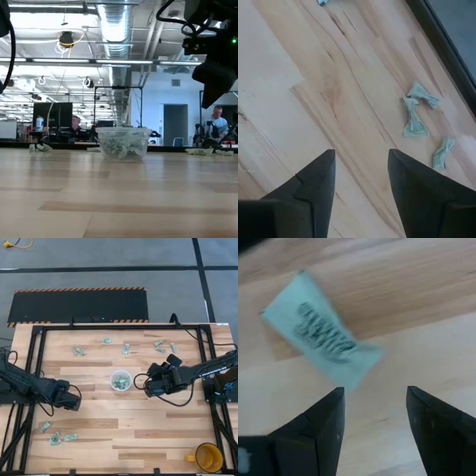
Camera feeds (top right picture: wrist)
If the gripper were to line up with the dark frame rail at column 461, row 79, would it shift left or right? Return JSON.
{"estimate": "right"}
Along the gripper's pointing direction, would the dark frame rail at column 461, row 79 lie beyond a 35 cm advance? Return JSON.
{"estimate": false}
